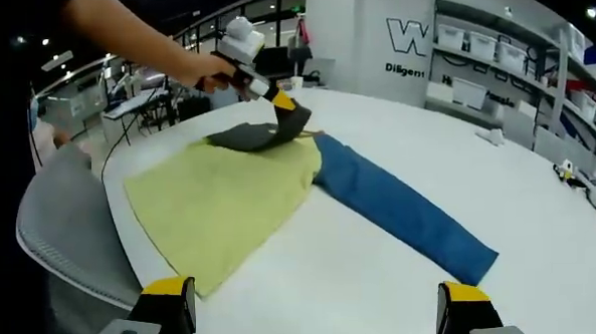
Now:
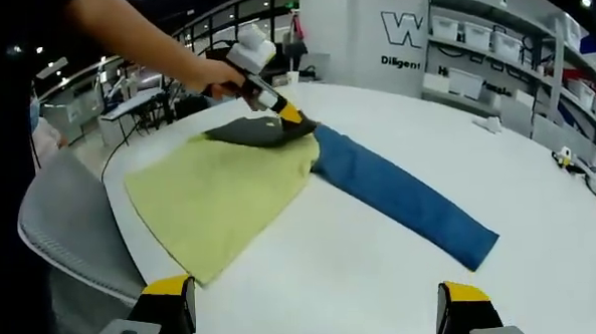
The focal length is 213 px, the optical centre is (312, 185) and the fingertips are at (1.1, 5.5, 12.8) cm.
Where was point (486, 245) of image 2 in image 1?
[485, 263]
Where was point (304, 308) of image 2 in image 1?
[303, 321]
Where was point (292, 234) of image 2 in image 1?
[292, 248]
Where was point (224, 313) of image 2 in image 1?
[223, 325]
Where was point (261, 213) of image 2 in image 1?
[261, 225]
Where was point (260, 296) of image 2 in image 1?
[259, 309]
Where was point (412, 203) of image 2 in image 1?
[413, 218]
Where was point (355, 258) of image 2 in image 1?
[355, 274]
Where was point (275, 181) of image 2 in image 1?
[276, 191]
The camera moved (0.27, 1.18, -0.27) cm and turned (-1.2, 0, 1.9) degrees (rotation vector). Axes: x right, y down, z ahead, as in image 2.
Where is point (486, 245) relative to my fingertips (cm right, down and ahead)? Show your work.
In image 1: (485, 263)
Lens distortion: too large to triangulate
Depth by eye ≈ 19.8 cm
Right of the camera ≈ 22.4 cm
Down from the camera ≈ 7.7 cm
Offset = (right, down, depth) - fingertips = (22.4, 7.7, 19.8) - (1.1, 5.5, 12.8) = (21.3, 2.2, 7.0) cm
Would closing now pinch that exact spot? no
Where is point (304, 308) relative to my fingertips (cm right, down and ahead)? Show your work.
In image 1: (303, 321)
Lens distortion: too large to triangulate
Depth by eye ≈ 16.4 cm
Right of the camera ≈ -0.7 cm
Down from the camera ≈ 10.8 cm
Offset = (right, down, depth) - fingertips = (-0.7, 10.8, 16.4) - (1.1, 5.5, 12.8) = (-1.8, 5.3, 3.6) cm
Would closing now pinch that exact spot? no
